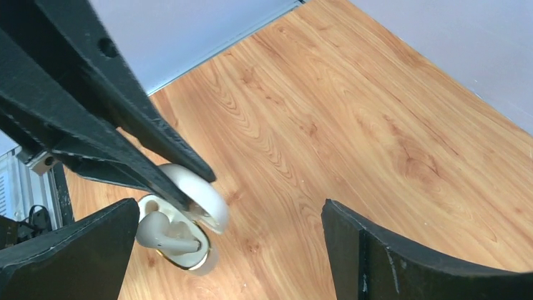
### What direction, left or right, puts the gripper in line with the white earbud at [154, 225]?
left

